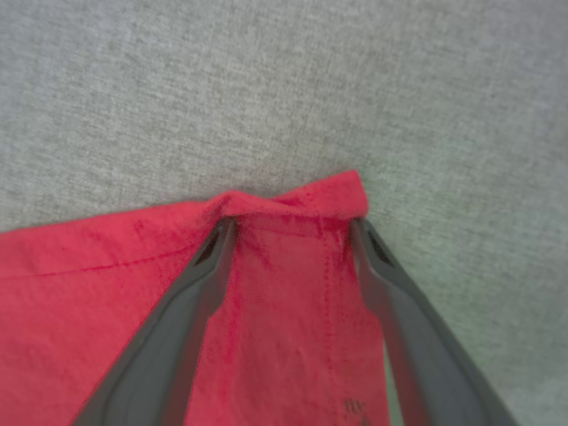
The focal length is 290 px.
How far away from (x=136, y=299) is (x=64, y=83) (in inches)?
2.73

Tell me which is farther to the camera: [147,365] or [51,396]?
[51,396]

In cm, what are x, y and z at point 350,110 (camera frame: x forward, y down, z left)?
(8.3, -3.0, -1.9)

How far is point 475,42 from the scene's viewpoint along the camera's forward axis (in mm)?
82

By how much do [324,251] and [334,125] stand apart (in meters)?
0.040

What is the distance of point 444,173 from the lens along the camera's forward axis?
86 mm

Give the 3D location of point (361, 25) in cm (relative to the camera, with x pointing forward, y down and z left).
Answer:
(8.1, -5.3, -2.2)

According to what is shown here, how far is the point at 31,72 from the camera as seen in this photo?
0.080 meters

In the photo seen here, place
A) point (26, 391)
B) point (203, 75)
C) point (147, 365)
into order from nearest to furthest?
point (147, 365) → point (203, 75) → point (26, 391)

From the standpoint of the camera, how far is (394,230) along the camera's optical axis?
88mm

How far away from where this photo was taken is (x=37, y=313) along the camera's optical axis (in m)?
0.097

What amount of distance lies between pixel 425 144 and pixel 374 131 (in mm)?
16

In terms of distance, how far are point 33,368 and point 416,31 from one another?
6.63 inches

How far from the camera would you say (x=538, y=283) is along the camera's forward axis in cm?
9.3

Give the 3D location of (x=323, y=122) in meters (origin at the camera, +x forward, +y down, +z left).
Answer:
(0.083, -0.026, -0.012)

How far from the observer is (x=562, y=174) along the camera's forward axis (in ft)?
0.288

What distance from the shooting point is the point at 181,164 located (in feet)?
0.276

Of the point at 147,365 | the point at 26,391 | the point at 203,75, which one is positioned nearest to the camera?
the point at 147,365

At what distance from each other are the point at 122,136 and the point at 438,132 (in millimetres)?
92

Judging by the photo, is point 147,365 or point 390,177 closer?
point 147,365

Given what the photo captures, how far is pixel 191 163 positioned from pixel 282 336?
65mm

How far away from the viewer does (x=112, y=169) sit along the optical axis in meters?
0.084
